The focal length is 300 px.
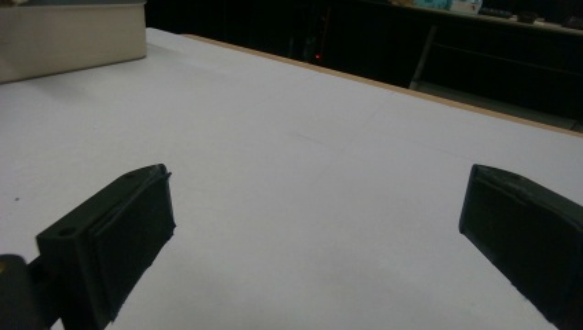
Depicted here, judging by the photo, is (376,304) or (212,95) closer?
(376,304)

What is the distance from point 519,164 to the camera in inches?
12.17

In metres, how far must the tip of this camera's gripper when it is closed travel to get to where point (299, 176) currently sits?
0.132

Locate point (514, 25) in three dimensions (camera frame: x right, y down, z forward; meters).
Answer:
(0.946, -0.588, 1.253)

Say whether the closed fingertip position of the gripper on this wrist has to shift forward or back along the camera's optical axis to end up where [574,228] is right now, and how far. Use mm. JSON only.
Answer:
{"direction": "back", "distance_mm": 52}

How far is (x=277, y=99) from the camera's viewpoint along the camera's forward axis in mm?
375

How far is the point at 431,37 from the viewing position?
1404 mm

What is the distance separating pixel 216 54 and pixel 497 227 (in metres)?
0.513

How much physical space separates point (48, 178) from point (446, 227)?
28.4 centimetres

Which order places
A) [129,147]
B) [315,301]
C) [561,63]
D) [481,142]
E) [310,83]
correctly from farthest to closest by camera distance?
[561,63]
[310,83]
[481,142]
[129,147]
[315,301]

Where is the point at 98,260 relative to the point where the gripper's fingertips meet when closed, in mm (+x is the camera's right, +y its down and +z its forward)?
(-46, 12, -56)

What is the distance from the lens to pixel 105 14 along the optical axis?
377mm

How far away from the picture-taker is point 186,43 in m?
0.551

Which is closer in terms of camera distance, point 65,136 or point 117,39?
point 65,136

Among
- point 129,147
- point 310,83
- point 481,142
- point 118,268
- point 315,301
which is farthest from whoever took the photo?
point 310,83

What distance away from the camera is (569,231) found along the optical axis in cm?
6.1

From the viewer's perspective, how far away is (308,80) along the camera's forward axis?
45.1 centimetres

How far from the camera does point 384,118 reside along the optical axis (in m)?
0.363

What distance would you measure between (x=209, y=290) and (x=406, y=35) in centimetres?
161.1

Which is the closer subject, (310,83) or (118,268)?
(118,268)

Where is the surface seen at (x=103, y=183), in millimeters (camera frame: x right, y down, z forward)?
(-132, 13, 209)

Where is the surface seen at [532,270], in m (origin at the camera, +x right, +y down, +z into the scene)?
(0.057, 0.025, 0.070)

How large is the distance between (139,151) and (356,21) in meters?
1.573

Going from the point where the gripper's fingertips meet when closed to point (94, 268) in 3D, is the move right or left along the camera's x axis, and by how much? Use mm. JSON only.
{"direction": "left", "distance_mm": 46}

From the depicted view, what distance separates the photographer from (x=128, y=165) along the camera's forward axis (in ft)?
0.755

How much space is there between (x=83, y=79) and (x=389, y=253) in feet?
1.284

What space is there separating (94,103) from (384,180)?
11.76 inches
